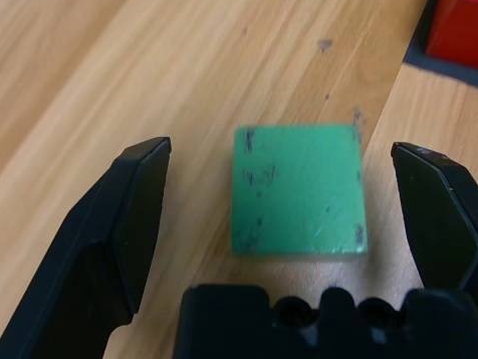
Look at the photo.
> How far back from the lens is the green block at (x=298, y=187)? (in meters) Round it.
0.12
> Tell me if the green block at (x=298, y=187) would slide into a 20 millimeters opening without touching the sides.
No
